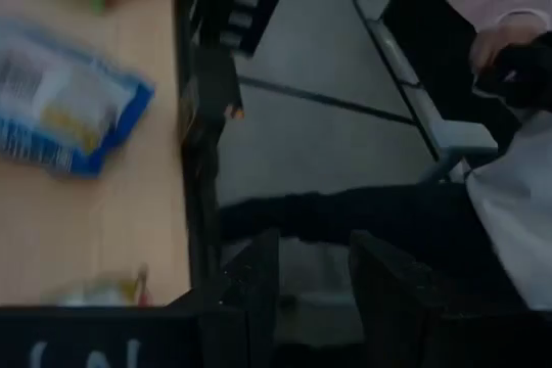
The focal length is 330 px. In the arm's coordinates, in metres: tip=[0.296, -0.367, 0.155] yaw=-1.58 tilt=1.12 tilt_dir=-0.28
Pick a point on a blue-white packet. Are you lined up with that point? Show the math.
Blue-white packet: at (52, 106)
Going straight down, the gripper lands at: (190, 352)
Offset right in the picture ≈ -0.128 m
Offset up in the picture ≈ 0.122 m
Picture right, in the arm's axes = (cos(yaw), sin(yaw)) = (cos(-1.58), sin(-1.58)) = (-0.009, -1.000)
Picture up, in the arm's axes = (-sin(yaw), cos(yaw)) = (1.000, -0.009)
Move = offset right · picture right + offset up · picture up = -0.128 · (-0.009, -1.000) + 0.122 · (1.000, -0.009) = (0.123, 0.127) m
Target = tip + move = (0.296, -0.367) + (0.123, 0.127) = (0.419, -0.240) m
Distance to move = √(0.123² + 0.127²) = 0.177 m
Lined up (within 0.02 m)? 0.177 ≥ 0.02, so no
